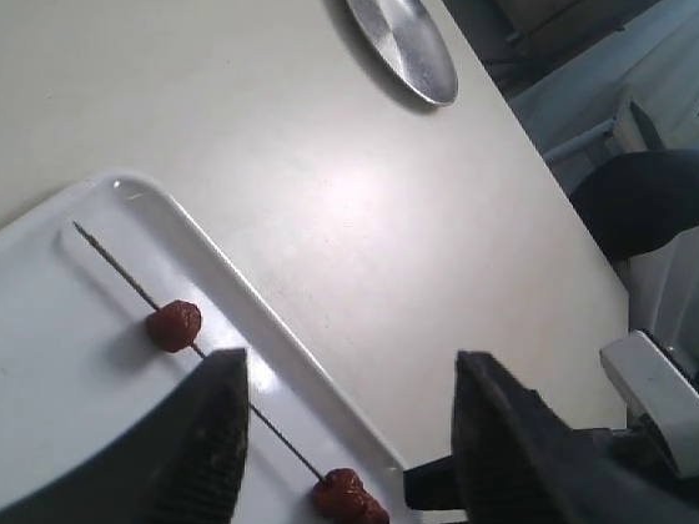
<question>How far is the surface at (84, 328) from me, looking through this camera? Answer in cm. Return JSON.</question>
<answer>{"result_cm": 26.2}</answer>
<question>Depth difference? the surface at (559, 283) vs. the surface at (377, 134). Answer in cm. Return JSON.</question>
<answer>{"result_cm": 18.7}</answer>
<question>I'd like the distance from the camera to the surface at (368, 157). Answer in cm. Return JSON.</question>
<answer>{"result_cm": 50.6}</answer>
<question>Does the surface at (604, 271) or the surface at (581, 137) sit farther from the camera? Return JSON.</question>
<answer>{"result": "surface at (581, 137)"}</answer>
